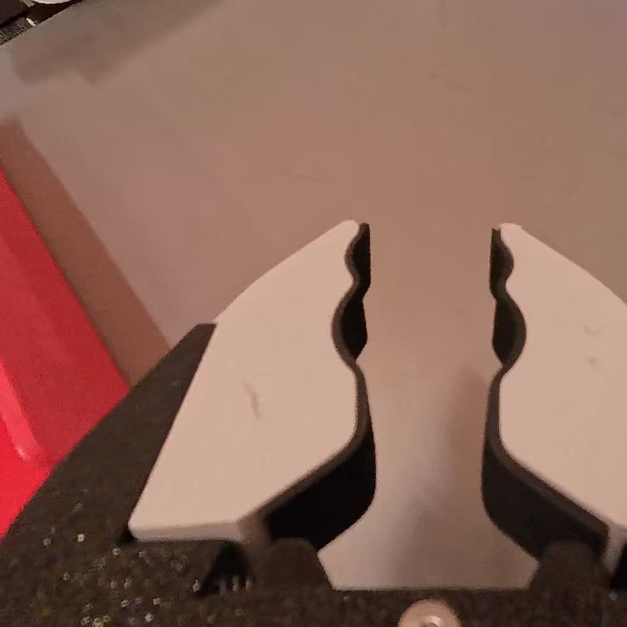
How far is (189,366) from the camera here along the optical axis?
91 millimetres

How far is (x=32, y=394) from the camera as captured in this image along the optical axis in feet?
0.525

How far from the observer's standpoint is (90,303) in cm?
28.6

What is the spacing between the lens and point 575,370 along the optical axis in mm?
77

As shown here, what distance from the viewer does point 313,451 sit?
0.074 meters

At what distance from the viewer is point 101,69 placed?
1.155 feet

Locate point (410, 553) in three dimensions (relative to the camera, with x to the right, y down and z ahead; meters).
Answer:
(0.039, 0.089, 0.202)

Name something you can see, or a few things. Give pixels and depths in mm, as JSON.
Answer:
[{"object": "grey table", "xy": [622, 86], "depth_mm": 248}]

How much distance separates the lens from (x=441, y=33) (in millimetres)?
296

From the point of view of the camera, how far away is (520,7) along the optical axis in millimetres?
288

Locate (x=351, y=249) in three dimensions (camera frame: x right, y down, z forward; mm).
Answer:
(9, -14, 113)
